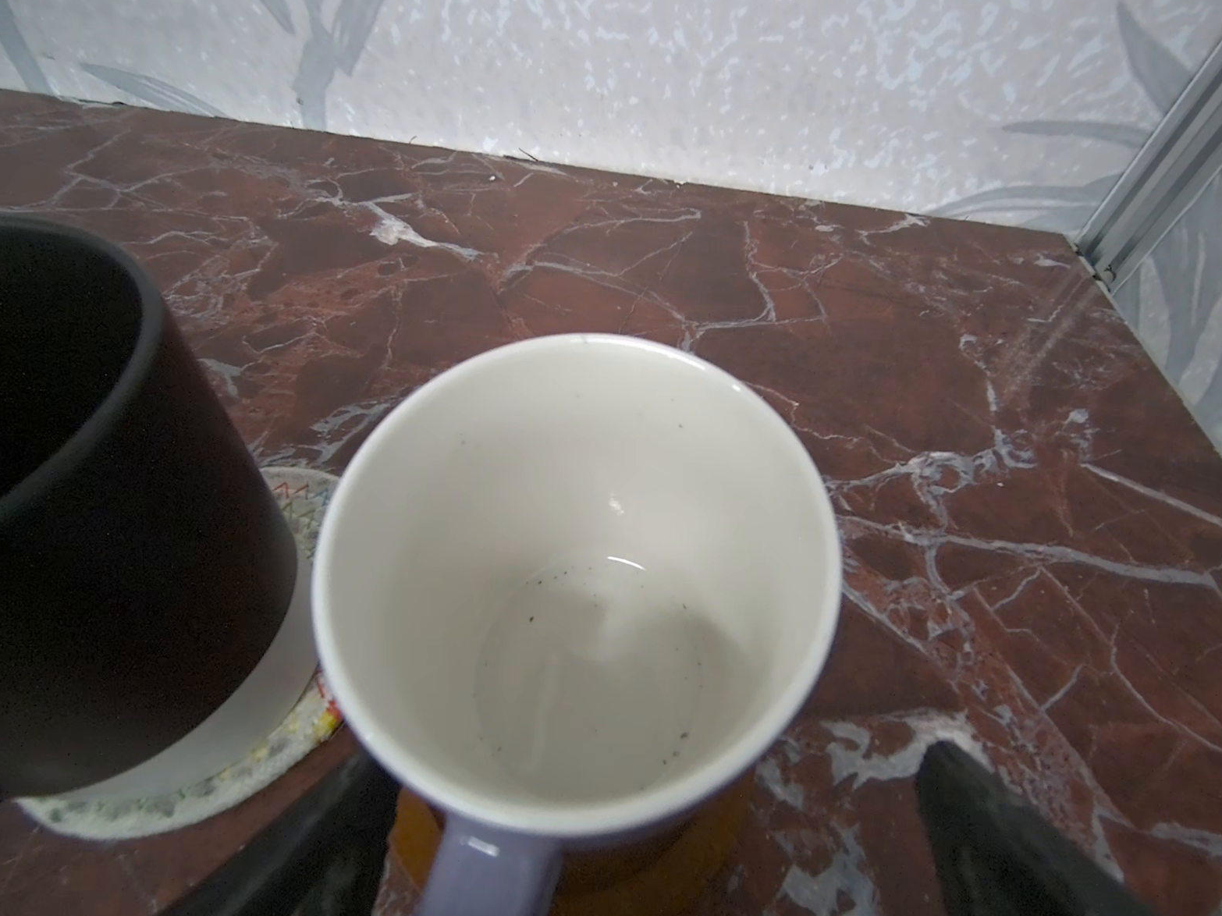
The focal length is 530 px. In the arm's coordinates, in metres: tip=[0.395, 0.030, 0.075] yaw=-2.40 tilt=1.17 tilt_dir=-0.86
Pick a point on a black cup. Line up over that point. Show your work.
Black cup: pixel (43, 519)
Where the gripper would land: (625, 826)
Offset right in the image: about -0.084 m
Offset up in the image: about 0.019 m
Image right, in the arm's axes = (cos(yaw), sin(yaw)) = (cos(-2.40), sin(-2.40)) = (-0.737, -0.675)
Image up, in the arm's axes = (-sin(yaw), cos(yaw)) = (0.675, -0.737)
Move = offset right * image right + offset up * image up = -0.084 * (-0.737, -0.675) + 0.019 * (0.675, -0.737) = (0.075, 0.043) m
New position = tip + move = (0.395, 0.030) + (0.075, 0.043) = (0.470, 0.073) m
Distance to move = sqrt(0.075^2 + 0.043^2) = 0.086 m
Lined up before the move (within 0.02 m)? 0.086 >= 0.02, so no
